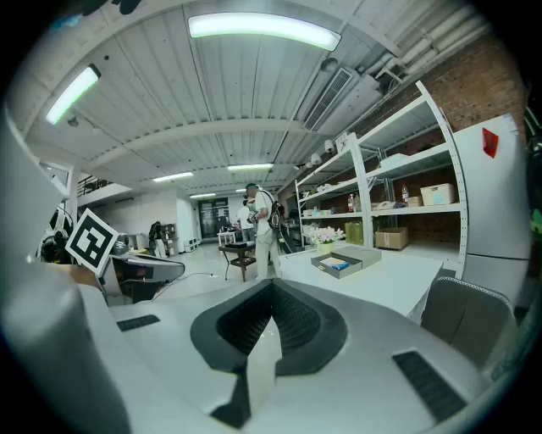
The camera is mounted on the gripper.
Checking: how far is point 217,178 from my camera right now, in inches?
About 180.6 in
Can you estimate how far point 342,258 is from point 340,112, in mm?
About 2123 mm
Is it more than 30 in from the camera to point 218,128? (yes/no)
Yes
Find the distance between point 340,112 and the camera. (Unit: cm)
About 149.9 cm
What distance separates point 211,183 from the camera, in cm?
About 499.1 cm
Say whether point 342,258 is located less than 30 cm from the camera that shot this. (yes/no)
No
